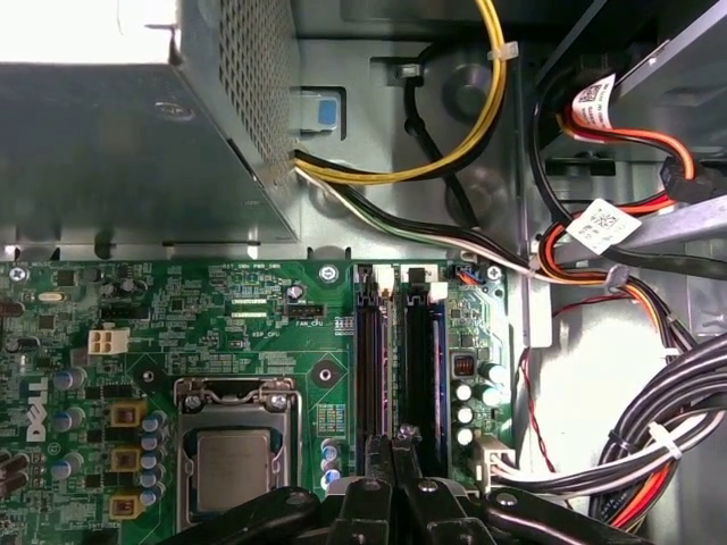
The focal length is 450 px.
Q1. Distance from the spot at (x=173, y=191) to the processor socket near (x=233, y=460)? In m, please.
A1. 0.118 m.

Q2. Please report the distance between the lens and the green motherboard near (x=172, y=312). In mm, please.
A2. 193 mm.

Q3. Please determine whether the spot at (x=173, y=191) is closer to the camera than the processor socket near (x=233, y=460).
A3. Yes.

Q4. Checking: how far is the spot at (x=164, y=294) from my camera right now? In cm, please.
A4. 19.4 cm.

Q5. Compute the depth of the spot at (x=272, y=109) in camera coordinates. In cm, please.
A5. 13.2 cm.

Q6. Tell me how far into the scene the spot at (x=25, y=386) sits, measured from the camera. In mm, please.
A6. 188 mm.

